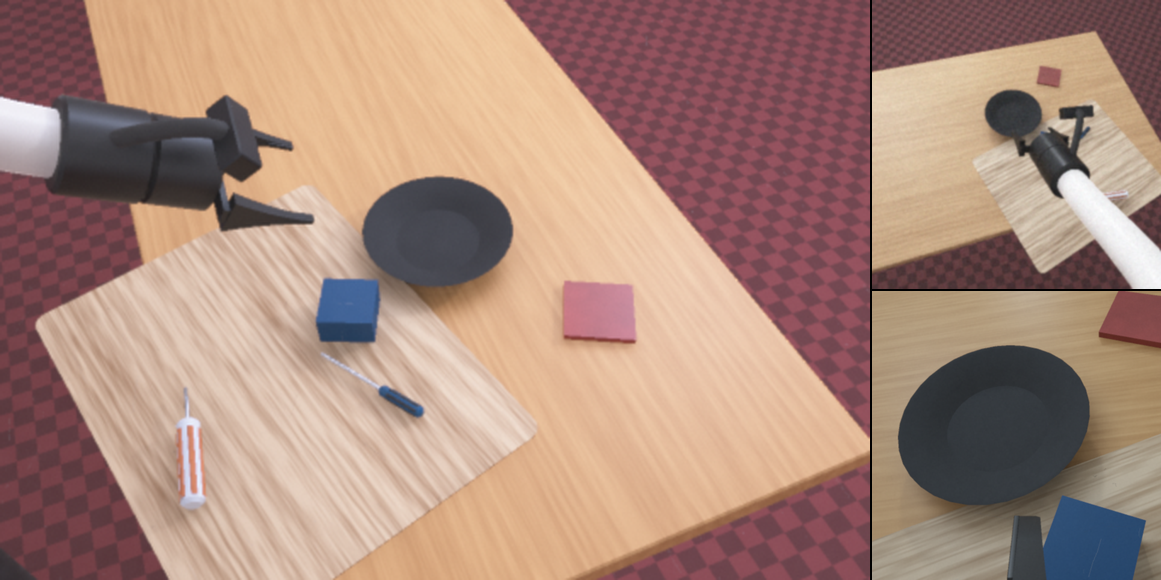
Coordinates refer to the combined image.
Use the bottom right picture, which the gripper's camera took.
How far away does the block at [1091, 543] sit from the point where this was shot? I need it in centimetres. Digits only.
19.1
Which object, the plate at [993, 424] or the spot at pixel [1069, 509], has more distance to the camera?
plate at [993, 424]
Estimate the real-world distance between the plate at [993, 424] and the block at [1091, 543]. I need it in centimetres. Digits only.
13.1
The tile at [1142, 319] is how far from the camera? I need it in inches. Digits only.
12.5
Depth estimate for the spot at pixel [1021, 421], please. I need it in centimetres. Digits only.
28.0
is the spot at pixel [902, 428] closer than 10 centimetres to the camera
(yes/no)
No
